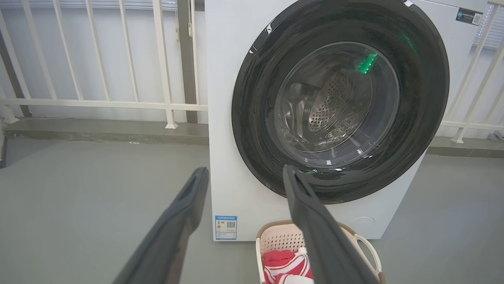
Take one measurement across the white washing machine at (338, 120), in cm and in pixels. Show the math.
Physical size ≈ 50.3 cm
Edge pixels: (209, 120), (440, 120)
Apparent size = 440 − 209 = 231 px
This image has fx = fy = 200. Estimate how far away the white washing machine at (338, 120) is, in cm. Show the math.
Depth = focal length × physical size ÷ apparent size = 200 × 50.3 ÷ 231 = 43.5 cm
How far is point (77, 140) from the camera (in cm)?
115.2
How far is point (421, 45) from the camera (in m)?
0.355
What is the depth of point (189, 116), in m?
1.180
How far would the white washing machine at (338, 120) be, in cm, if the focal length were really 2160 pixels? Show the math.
Depth = focal length × physical size ÷ apparent size = 2160 × 50.3 ÷ 231 = 470.3 cm
